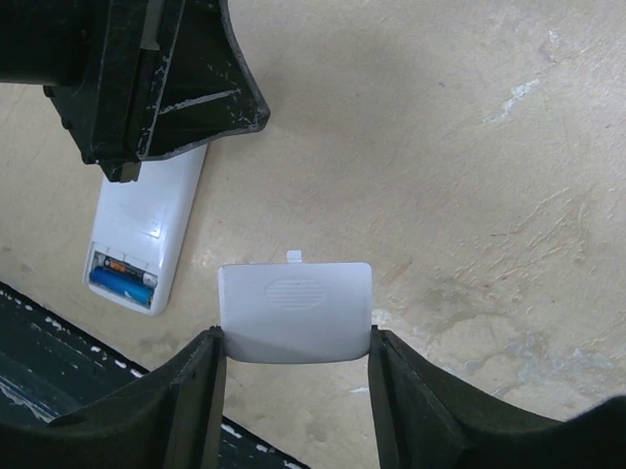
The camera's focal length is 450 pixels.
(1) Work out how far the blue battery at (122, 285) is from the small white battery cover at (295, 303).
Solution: 0.168 m.
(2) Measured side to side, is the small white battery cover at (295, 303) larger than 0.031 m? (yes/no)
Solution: Yes.
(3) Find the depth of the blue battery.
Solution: 0.269 m.
